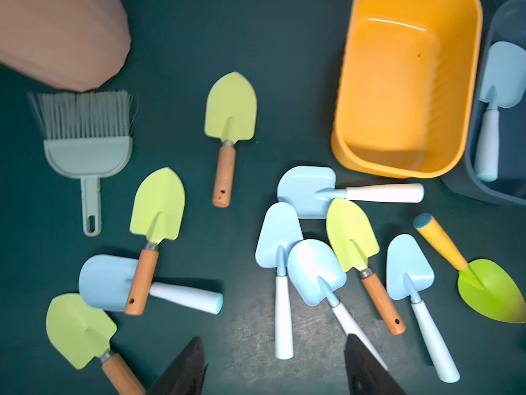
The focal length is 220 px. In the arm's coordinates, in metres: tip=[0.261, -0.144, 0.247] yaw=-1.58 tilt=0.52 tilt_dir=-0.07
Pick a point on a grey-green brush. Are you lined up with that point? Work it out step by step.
Grey-green brush: at (87, 134)
Going straight down, the gripper lands at: (269, 251)
Gap right in the image ≈ -0.260 m
Gap up in the image ≈ 0.160 m
Image right, in the arm's axes = (cos(yaw), sin(yaw)) = (cos(-1.58), sin(-1.58)) = (-0.009, -1.000)
Image up, in the arm's axes = (-sin(yaw), cos(yaw)) = (1.000, -0.009)
Move = gap right * image right + gap up * image up = -0.260 * (-0.009, -1.000) + 0.160 * (1.000, -0.009) = (0.162, 0.259) m
Target = tip + move = (0.261, -0.144) + (0.162, 0.259) = (0.423, 0.115) m
Length of the move = sqrt(0.162^2 + 0.259^2) = 0.305 m
Lined up (within 0.02 m)? 0.305 >= 0.02, so no
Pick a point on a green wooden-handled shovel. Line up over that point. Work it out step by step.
Green wooden-handled shovel: at (351, 234)
Going straight down, the gripper lands at: (269, 251)
Gap right in the image ≈ 0.121 m
Gap up in the image ≈ 0.022 m
Image right, in the arm's axes = (cos(yaw), sin(yaw)) = (cos(-1.58), sin(-1.58)) = (-0.009, -1.000)
Image up, in the arm's axes = (-sin(yaw), cos(yaw)) = (1.000, -0.009)
Move = gap right * image right + gap up * image up = 0.121 * (-0.009, -1.000) + 0.022 * (1.000, -0.009) = (0.021, -0.121) m
Target = tip + move = (0.261, -0.144) + (0.021, -0.121) = (0.282, -0.265) m
Length of the move = sqrt(0.021^2 + (-0.121)^2) = 0.123 m
Lined up to begin with (within 0.02 m)? 0.123 >= 0.02, so no
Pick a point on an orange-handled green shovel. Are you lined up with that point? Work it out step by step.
Orange-handled green shovel: at (488, 289)
Going straight down, the gripper lands at: (269, 251)
Gap right in the image ≈ 0.328 m
Gap up in the image ≈ -0.055 m
Image right, in the arm's axes = (cos(yaw), sin(yaw)) = (cos(-1.58), sin(-1.58)) = (-0.009, -1.000)
Image up, in the arm's axes = (-sin(yaw), cos(yaw)) = (1.000, -0.009)
Move = gap right * image right + gap up * image up = 0.328 * (-0.009, -1.000) + (-0.055) * (1.000, -0.009) = (-0.058, -0.328) m
Target = tip + move = (0.261, -0.144) + (-0.058, -0.328) = (0.203, -0.472) m
Length of the move = sqrt((-0.058)^2 + (-0.328)^2) = 0.333 m
Lined up (within 0.02 m)? 0.333 >= 0.02, so no
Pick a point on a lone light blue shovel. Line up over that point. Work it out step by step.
Lone light blue shovel: at (106, 280)
Going straight down, the gripper lands at: (269, 251)
Gap right in the image ≈ -0.228 m
Gap up in the image ≈ -0.035 m
Image right, in the arm's axes = (cos(yaw), sin(yaw)) = (cos(-1.58), sin(-1.58)) = (-0.009, -1.000)
Image up, in the arm's axes = (-sin(yaw), cos(yaw)) = (1.000, -0.009)
Move = gap right * image right + gap up * image up = -0.228 * (-0.009, -1.000) + (-0.035) * (1.000, -0.009) = (-0.033, 0.228) m
Target = tip + move = (0.261, -0.144) + (-0.033, 0.228) = (0.228, 0.084) m
Length of the move = sqrt((-0.033)^2 + 0.228^2) = 0.230 m
Lined up to begin with (within 0.02 m)? 0.230 >= 0.02, so no
